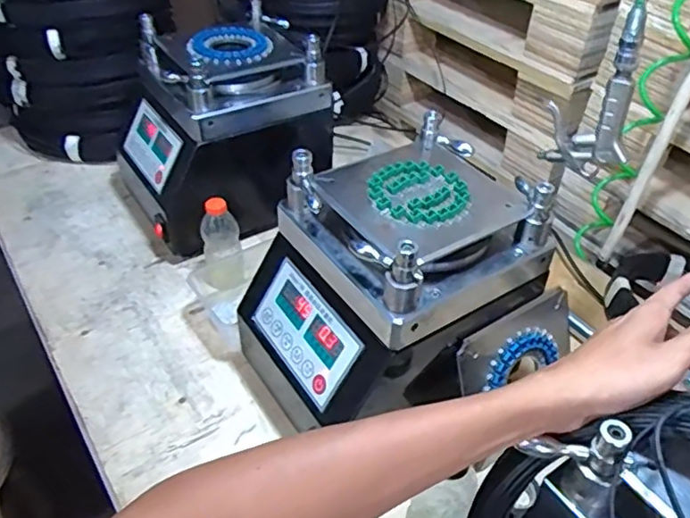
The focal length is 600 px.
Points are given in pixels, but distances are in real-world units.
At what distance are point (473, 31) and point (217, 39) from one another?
1.731 ft

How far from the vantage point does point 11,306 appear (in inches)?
70.66

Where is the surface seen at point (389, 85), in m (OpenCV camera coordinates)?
(0.105, -0.403, 1.378)

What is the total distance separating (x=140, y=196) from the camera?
42.85 inches

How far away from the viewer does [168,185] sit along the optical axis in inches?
35.08

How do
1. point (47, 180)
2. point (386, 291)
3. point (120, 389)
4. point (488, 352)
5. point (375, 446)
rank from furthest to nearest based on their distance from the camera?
point (47, 180) > point (120, 389) > point (488, 352) > point (386, 291) > point (375, 446)

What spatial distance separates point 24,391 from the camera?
1.804m

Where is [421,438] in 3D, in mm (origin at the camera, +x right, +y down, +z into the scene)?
(47, 110, 363)

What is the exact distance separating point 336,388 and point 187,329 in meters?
0.324

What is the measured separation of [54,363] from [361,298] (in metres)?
0.465

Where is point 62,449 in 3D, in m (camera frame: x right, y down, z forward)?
(-0.731, 0.496, 1.607)

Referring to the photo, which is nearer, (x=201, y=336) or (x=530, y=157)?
(x=201, y=336)

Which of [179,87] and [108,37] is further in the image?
[108,37]

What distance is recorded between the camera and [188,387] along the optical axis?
760mm

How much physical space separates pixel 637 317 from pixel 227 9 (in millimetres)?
1082

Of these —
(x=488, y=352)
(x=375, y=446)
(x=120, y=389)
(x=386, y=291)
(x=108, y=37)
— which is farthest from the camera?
(x=108, y=37)

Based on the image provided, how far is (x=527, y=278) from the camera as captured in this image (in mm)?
620

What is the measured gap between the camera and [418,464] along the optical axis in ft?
1.182

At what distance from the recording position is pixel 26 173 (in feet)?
3.633

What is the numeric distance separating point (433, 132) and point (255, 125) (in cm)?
29.4

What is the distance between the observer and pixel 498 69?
1.351 m

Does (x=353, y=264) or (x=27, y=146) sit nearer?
(x=353, y=264)

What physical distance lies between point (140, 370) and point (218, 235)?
0.207 metres
